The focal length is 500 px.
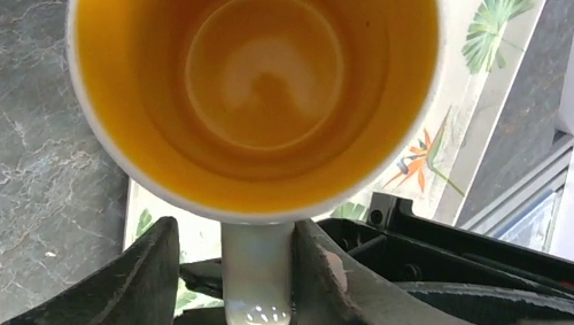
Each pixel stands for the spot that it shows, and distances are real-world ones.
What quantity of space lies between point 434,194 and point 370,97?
1.031 feet

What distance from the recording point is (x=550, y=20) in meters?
0.439

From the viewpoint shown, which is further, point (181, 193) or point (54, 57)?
point (54, 57)

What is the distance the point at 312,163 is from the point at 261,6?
0.055 metres

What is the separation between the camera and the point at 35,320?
71mm

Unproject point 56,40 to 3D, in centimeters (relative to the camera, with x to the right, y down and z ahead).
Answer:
(-9.5, -5.0, 19.6)

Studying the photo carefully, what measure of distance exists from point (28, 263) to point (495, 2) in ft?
1.126

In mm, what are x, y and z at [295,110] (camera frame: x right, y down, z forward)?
(2, -17, 160)

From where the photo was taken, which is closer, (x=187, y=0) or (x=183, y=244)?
(x=187, y=0)

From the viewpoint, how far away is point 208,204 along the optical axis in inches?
4.56

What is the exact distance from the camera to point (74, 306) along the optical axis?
0.262ft

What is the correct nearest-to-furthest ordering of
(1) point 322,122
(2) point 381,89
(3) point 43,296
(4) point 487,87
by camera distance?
(2) point 381,89, (1) point 322,122, (3) point 43,296, (4) point 487,87

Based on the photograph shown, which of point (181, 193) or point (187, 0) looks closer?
point (181, 193)

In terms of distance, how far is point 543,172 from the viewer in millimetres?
575

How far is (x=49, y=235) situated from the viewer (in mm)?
233

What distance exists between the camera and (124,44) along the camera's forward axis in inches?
5.21

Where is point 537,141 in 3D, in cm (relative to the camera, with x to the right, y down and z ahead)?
(25.5, -2.1, 53.2)

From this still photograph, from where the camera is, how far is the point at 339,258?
0.353ft

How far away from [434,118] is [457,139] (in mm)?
49

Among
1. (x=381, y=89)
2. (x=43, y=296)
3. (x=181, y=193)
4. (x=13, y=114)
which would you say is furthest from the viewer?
(x=43, y=296)

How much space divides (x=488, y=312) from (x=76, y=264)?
19.5 cm

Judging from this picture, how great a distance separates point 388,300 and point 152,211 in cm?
19.4

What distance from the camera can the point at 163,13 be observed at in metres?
0.146
